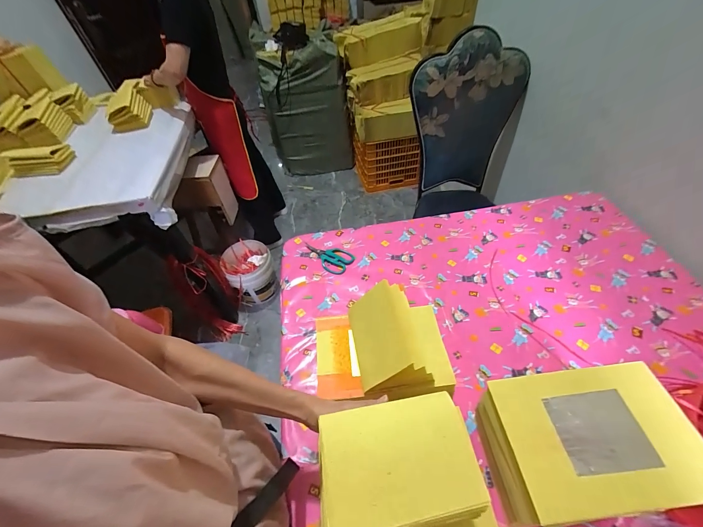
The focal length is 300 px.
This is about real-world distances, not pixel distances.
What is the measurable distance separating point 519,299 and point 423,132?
31.57 inches

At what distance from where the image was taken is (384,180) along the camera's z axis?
1.997 metres

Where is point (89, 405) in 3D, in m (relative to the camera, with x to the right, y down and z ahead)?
(-0.169, 0.091, 0.193)

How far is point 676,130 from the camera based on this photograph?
1254 mm

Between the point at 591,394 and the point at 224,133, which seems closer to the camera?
the point at 591,394

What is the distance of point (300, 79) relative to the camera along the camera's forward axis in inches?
70.62

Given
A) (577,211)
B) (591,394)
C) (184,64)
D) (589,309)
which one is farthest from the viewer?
(184,64)

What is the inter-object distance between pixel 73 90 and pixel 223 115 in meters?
0.673

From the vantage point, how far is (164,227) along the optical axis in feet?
3.417

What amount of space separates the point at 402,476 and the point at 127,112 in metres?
1.616

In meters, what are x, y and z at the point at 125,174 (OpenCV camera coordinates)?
(-1.027, -0.405, 1.358)

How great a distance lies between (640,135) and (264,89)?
2263mm

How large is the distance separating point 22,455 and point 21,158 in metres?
1.431

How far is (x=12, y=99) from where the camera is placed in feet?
4.485

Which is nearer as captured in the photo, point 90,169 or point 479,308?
point 479,308

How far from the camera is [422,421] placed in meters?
0.344

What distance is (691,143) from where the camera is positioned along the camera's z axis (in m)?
1.271

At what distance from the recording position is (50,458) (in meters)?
0.159

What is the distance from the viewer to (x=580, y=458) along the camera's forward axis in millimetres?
374

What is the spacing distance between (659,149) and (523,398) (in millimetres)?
1604

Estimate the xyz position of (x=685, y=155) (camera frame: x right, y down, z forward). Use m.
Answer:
(1.468, -0.474, 1.315)

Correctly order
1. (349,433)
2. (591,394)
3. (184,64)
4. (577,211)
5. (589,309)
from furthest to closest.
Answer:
1. (184,64)
2. (577,211)
3. (589,309)
4. (591,394)
5. (349,433)

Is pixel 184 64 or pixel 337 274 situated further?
pixel 184 64
